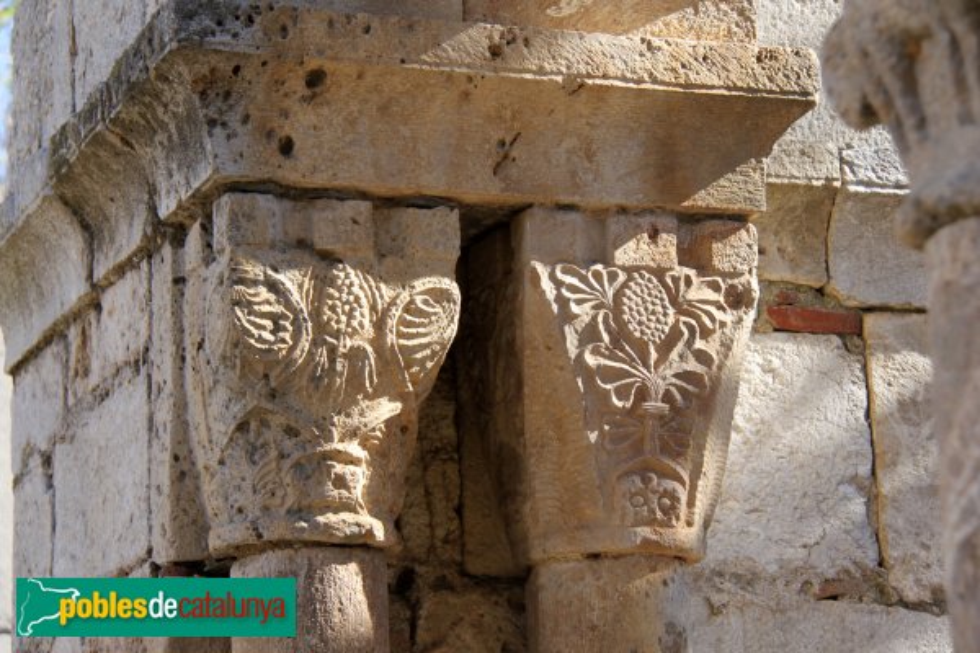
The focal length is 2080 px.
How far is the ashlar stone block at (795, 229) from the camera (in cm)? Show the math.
Opposite edges: (797, 183), (797, 284)
Physical size ≈ 24.2 cm
Size in the image = 284 - 183 = 101 px
Depth = focal length · physical size / size in the image = 2080 · 24.2 / 101 = 498.4 cm
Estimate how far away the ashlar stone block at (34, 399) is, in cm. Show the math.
Opposite edges: (64, 340), (14, 475)
Physical size ≈ 36.3 cm
Size in the image = √((64 - 14)² + (475 - 340)²) = 144 px
Depth = focal length · physical size / size in the image = 2080 · 36.3 / 144 = 524.3 cm
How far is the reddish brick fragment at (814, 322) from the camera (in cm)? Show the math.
Opposite edges: (766, 317), (861, 323)
Physical size ≈ 22.9 cm
Size in the image = √((861 - 766)² + (323 - 317)²) = 95 px
Depth = focal length · physical size / size in the image = 2080 · 22.9 / 95 = 501.4 cm
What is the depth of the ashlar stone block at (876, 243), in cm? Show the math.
Opposite edges: (876, 190), (876, 308)
Physical size ≈ 28.4 cm
Size in the image = 308 - 190 = 118 px
Depth = focal length · physical size / size in the image = 2080 · 28.4 / 118 = 500.6 cm
